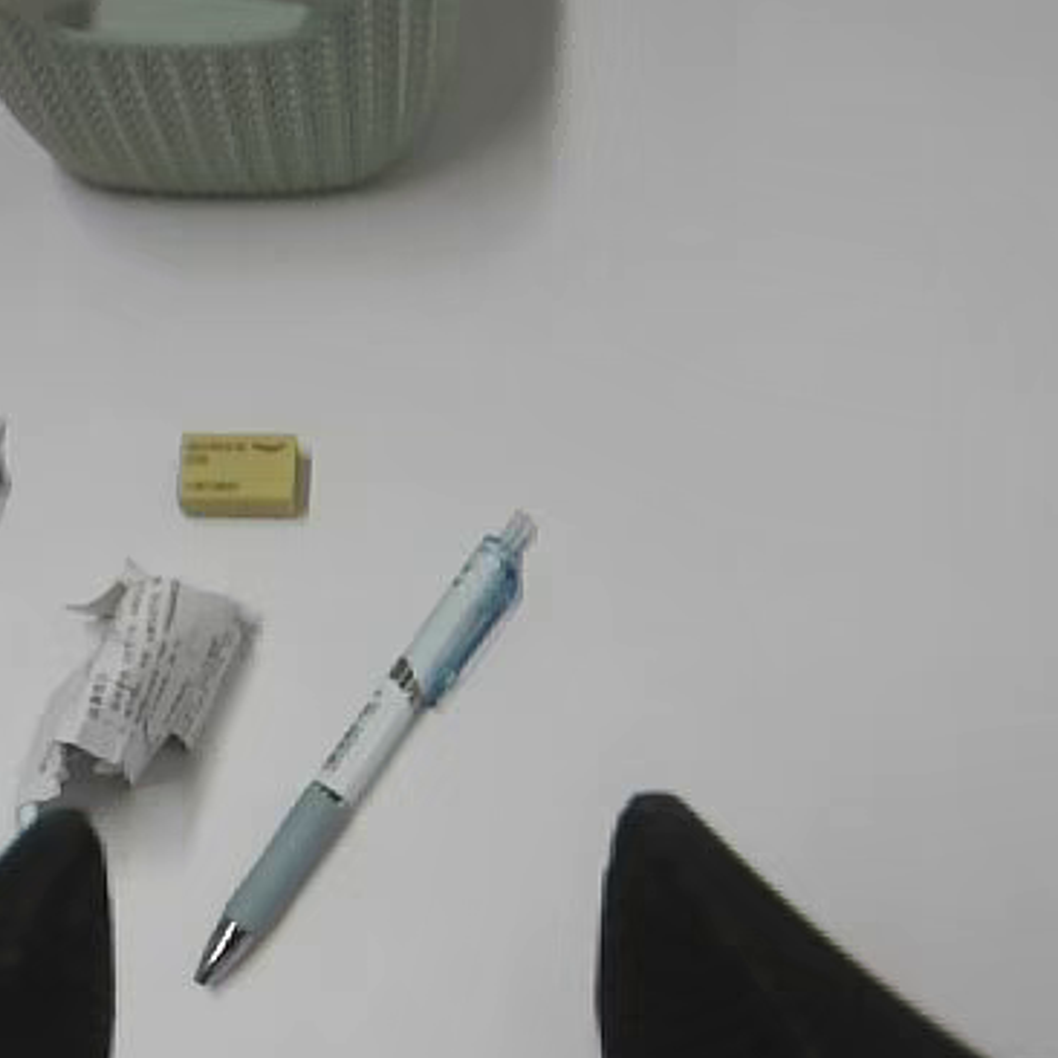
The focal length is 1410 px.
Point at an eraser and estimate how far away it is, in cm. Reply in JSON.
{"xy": [235, 478], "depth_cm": 38.1}
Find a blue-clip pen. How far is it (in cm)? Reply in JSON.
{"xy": [487, 588], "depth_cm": 36.5}
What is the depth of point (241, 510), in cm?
38.4
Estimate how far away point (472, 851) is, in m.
0.34
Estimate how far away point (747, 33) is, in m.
0.45
